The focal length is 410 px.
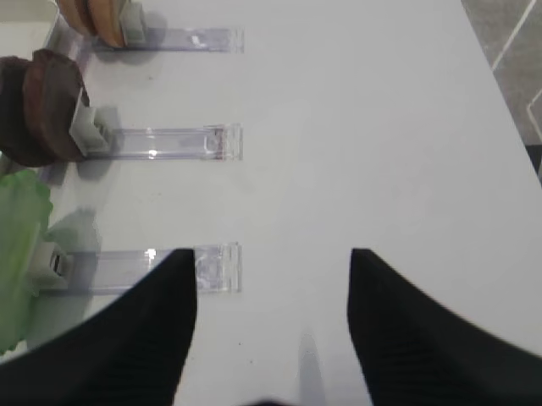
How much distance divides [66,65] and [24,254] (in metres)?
0.157

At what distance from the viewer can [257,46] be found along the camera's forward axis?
46.5cm

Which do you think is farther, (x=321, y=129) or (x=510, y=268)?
(x=321, y=129)

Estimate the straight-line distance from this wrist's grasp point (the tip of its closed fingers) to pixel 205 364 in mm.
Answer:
196

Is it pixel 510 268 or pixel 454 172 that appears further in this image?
pixel 454 172

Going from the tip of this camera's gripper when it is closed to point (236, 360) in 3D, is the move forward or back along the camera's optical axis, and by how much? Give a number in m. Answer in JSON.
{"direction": "forward", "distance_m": 0.167}

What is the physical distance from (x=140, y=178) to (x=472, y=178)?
0.979 ft

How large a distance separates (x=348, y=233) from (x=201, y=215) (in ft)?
0.406

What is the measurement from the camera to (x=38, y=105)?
0.981ft

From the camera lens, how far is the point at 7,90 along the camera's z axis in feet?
1.029

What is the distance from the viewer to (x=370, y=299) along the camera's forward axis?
9.9 cm

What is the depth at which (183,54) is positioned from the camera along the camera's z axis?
0.454 meters

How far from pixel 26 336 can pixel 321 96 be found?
32.8cm

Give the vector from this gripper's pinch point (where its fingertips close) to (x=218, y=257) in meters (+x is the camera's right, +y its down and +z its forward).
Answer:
(-0.043, 0.029, 0.207)

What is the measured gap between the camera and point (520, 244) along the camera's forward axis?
344 millimetres

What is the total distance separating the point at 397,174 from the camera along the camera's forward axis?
37.6 centimetres

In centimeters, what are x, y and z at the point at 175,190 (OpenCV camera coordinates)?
(-8.5, 0.1, 36.1)

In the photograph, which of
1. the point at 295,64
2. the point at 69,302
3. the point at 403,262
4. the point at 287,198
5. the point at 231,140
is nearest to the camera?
the point at 69,302

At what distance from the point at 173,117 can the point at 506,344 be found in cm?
37.4

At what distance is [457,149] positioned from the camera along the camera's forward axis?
0.394m

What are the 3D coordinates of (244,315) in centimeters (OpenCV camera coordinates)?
(-2.1, 9.3, 30.5)

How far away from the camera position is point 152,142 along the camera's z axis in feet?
1.275

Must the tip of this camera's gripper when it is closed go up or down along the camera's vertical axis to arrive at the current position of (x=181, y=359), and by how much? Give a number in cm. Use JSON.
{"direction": "down", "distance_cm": 1.8}

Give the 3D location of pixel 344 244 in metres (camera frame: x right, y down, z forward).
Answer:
(0.058, 0.044, 0.339)

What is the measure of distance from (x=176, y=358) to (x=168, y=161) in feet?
0.964

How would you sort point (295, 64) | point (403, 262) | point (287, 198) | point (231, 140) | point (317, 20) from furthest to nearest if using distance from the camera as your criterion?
point (317, 20) > point (295, 64) > point (231, 140) > point (287, 198) > point (403, 262)

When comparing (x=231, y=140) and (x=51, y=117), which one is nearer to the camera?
(x=51, y=117)
